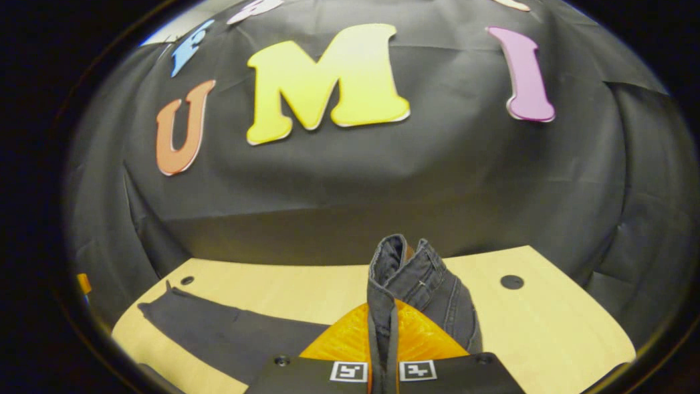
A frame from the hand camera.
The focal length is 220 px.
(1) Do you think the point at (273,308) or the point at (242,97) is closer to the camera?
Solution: the point at (273,308)
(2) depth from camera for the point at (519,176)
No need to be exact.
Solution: 471 millimetres
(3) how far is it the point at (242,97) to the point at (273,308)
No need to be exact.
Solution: 723 millimetres
